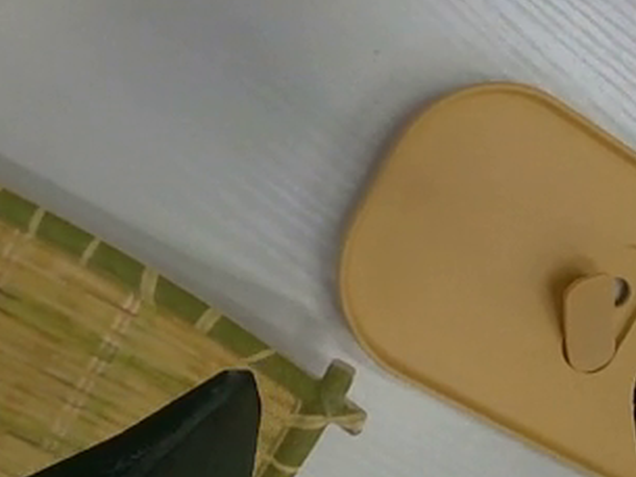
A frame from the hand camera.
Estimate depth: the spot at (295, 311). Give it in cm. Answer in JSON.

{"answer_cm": 26.3}

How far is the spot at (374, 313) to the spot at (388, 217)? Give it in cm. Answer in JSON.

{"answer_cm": 3.1}

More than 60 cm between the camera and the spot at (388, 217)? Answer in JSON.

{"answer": false}

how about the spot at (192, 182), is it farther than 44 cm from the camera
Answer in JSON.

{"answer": false}

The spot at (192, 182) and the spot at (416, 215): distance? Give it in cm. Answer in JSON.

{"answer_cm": 6.9}

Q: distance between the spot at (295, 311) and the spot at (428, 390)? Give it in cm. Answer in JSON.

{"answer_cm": 5.0}

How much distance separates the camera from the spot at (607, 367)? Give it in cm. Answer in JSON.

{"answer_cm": 27.0}

